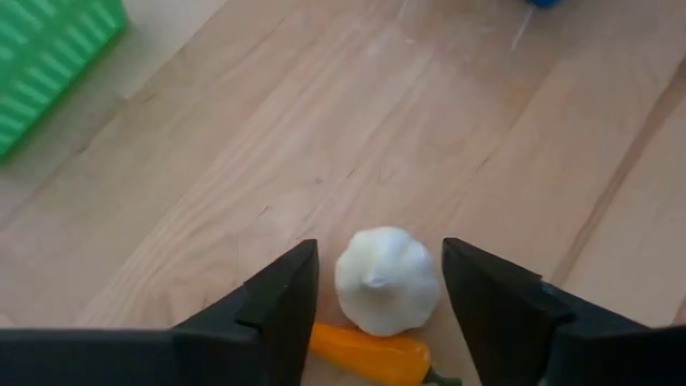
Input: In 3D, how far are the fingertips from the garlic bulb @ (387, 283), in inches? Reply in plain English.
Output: The straight-line distance between the gripper tips and the garlic bulb @ (387, 283) is 0.3 inches.
